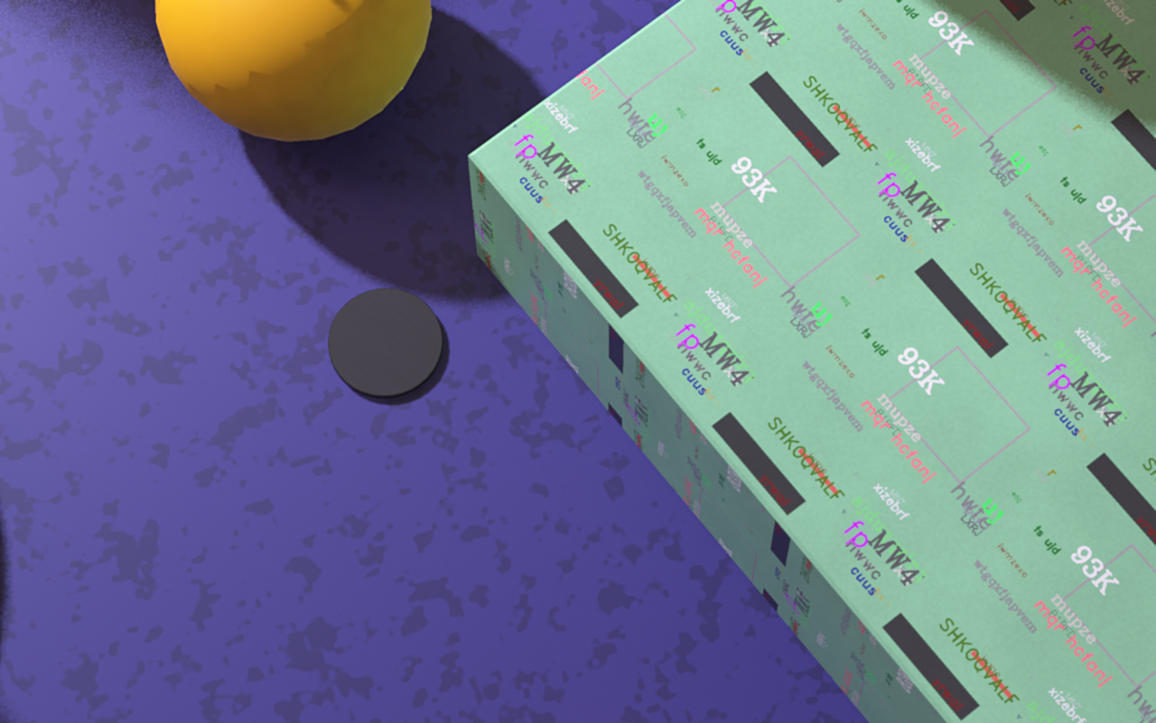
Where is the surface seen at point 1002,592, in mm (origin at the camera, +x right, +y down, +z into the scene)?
(83, 45, 671)

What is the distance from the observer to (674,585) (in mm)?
732

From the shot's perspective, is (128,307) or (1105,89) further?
(128,307)

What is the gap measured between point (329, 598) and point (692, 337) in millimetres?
104

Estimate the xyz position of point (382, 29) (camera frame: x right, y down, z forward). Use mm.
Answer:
(-42, -71, 727)

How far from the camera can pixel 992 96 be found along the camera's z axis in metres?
0.706

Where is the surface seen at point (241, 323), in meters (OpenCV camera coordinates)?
(-0.074, -0.008, 0.752)

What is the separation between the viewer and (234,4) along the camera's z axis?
72.0 cm

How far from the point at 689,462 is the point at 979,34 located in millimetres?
107

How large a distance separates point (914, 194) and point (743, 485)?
2.79 inches

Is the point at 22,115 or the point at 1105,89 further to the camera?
the point at 22,115

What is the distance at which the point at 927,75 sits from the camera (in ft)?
2.321

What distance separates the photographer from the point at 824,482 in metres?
0.679

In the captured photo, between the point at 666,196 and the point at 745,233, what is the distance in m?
0.018

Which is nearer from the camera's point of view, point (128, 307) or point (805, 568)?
point (805, 568)

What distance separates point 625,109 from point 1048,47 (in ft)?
0.292

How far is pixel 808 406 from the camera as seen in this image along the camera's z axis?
684 mm

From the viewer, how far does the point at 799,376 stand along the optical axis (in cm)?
68.6

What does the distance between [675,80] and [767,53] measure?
20 mm

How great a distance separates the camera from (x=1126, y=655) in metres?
0.667

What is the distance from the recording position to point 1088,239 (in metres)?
0.695
